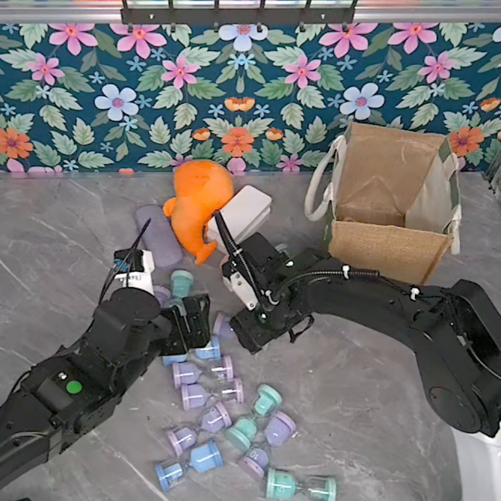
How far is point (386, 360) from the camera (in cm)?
95.1
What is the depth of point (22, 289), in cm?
104.9
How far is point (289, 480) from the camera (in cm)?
80.3
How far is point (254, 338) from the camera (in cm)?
85.8
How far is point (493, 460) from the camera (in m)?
0.574
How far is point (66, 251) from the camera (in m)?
1.101
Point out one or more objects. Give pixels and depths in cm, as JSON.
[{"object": "teal hourglass front pair", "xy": [279, 484], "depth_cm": 78.9}, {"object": "blue hourglass", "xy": [166, 473], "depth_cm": 80.0}, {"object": "purple hourglass", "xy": [182, 438], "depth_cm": 83.4}, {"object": "teal hourglass", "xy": [268, 398], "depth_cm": 88.3}]
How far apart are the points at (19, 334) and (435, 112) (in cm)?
93.5
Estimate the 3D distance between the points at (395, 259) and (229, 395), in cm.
34.9
